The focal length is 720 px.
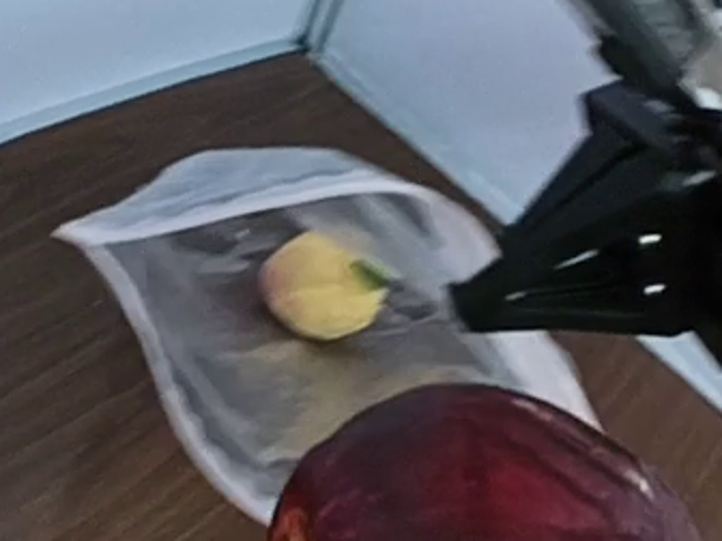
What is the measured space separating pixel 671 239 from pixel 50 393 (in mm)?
359

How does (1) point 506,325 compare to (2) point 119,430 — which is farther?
(2) point 119,430

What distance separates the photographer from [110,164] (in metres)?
0.550

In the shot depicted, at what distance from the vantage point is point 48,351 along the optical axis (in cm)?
42.8

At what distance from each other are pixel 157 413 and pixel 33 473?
8.7 cm

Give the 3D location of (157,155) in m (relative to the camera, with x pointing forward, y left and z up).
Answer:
(0.574, 0.168, 0.092)

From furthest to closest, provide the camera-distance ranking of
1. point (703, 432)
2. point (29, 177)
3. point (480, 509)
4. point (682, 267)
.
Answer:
point (703, 432), point (29, 177), point (682, 267), point (480, 509)

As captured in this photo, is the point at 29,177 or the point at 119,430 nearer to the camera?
the point at 119,430

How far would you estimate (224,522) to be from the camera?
395 mm

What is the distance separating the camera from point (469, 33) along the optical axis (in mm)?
677

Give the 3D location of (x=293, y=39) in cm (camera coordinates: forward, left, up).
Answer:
(77.8, 8.0, 25.5)

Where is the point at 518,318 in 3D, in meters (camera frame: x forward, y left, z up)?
(0.229, -0.051, -0.016)

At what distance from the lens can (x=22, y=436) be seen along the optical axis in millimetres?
385

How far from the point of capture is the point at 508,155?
70.3 centimetres

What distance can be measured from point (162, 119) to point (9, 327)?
0.248 meters

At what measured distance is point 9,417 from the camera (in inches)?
15.34

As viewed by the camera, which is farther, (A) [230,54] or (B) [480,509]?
(A) [230,54]

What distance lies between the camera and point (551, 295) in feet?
0.747

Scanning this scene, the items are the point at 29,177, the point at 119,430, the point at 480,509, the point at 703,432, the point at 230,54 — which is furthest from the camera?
the point at 230,54

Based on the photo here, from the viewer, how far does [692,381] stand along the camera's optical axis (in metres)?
0.638

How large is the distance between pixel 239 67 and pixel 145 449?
1.370 feet

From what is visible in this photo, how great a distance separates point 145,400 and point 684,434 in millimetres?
430

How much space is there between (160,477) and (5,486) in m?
0.091
